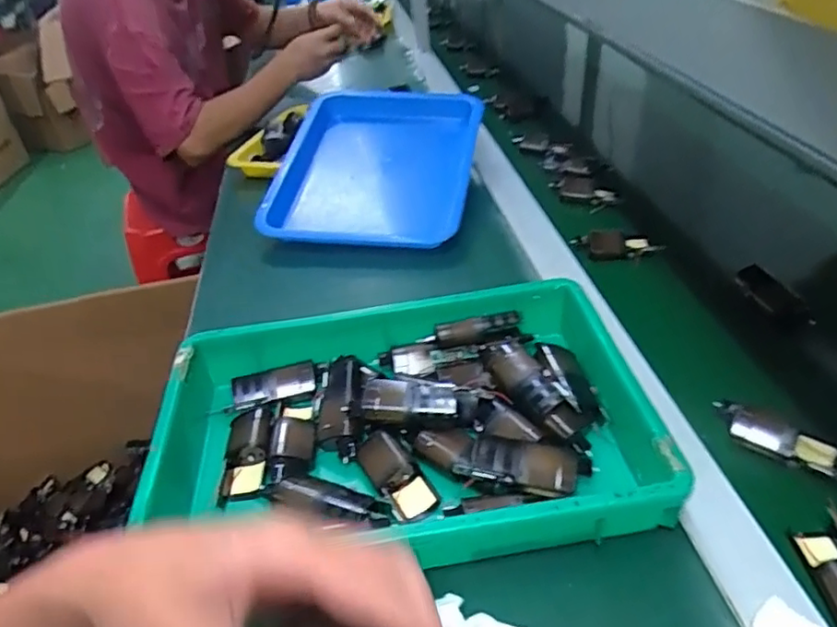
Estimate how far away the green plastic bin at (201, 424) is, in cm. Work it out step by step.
Edges: (128, 520), (673, 438)
Physical span ~ 43.8 cm
Span in the image = sqrt((673 - 128)**2 + (520 - 438)**2) = 551 px
Focal length ~ 600 px
Depth = focal length * physical span / span in the image = 600 * 43.8 / 551 = 47.7 cm
